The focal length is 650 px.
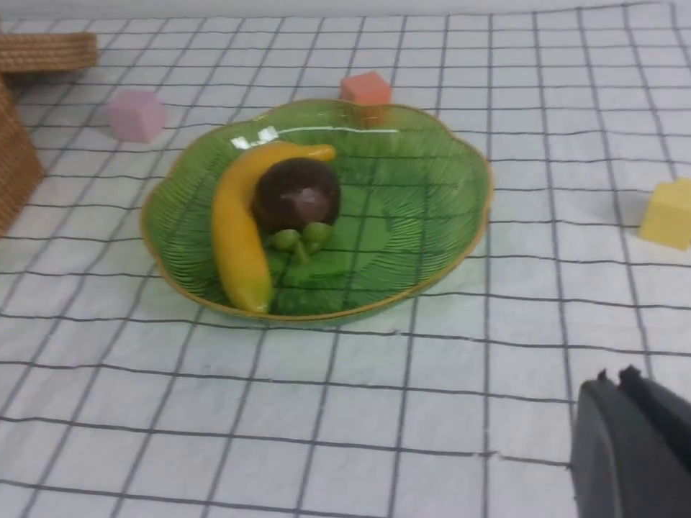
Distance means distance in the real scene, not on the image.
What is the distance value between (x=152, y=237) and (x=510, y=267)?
0.823 ft

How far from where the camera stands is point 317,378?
1.318 ft

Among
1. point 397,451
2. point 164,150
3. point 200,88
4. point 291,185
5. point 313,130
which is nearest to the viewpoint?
point 397,451

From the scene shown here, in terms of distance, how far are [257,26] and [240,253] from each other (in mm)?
427

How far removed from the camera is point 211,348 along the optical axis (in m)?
0.427

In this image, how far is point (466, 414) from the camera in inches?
14.67

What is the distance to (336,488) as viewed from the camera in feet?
1.143

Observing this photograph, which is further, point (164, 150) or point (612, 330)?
point (164, 150)

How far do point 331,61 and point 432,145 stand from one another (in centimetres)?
22.1

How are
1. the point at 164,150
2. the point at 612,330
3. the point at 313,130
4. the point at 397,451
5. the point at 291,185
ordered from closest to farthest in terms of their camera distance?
the point at 397,451 < the point at 612,330 < the point at 291,185 < the point at 313,130 < the point at 164,150

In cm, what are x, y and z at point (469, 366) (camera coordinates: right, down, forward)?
(7.6, 6.6, 39.6)

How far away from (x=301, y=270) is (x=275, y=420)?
0.406ft

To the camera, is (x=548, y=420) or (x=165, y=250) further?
(x=165, y=250)

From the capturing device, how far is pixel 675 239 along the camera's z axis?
0.443m

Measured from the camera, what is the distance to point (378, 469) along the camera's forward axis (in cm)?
35.3

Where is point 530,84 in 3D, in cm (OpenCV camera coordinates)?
(17.4, -16.5, 61.5)

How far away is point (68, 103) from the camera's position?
0.683m

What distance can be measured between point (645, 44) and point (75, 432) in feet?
1.990

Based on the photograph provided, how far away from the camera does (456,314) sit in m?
0.426

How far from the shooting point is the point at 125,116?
0.603 m

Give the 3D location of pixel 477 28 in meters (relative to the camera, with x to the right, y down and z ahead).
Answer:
(0.142, -0.248, 0.706)

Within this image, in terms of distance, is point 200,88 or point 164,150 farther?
point 200,88

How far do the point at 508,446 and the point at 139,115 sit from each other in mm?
433
